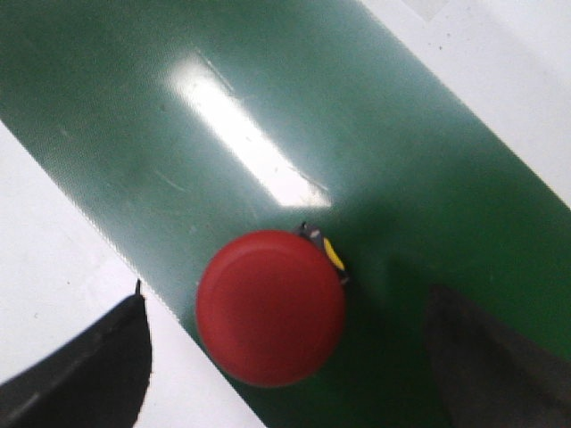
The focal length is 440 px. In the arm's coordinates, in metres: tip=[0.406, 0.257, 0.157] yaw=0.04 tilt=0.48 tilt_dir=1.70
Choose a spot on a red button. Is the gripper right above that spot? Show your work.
Red button: pixel (270, 299)
Spot straight below the gripper: (294, 324)
Error right in the picture ≈ -0.006 m
Error up in the picture ≈ 0.006 m
Picture right, in the arm's axes = (cos(yaw), sin(yaw)) = (cos(0.04), sin(0.04)) = (0.999, 0.040)
Picture up, in the arm's axes = (-sin(yaw), cos(yaw)) = (-0.040, 0.999)
Move = error right × picture right + error up × picture up = -0.006 × (0.999, 0.040) + 0.006 × (-0.040, 0.999) = (-0.006, 0.006) m
Target = tip + move = (0.406, 0.257) + (-0.006, 0.006) = (0.400, 0.263) m
Length of the move = √((-0.006)² + 0.006²) = 0.008 m
Lined up (within 0.02 m)? 0.008 < 0.02, so yes
